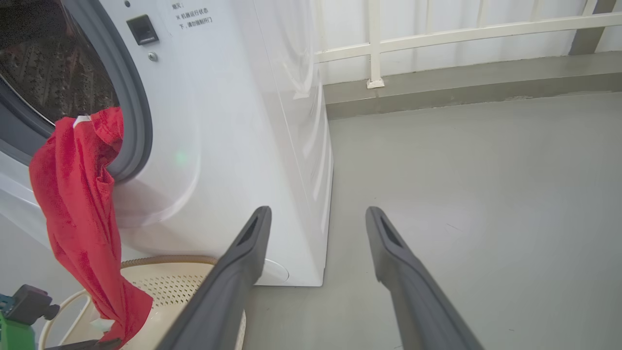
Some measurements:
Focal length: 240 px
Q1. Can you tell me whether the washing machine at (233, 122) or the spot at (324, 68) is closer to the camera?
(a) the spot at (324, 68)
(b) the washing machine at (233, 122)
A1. b

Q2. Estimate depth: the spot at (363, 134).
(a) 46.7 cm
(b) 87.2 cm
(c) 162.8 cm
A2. b

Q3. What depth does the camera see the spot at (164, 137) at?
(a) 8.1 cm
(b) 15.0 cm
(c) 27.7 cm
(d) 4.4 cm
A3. c

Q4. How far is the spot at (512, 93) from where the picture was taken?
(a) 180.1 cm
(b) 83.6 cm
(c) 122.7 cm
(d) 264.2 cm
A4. b

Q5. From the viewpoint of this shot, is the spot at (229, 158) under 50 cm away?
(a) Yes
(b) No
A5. a

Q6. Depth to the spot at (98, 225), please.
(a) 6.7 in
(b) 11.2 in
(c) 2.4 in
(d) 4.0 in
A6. b

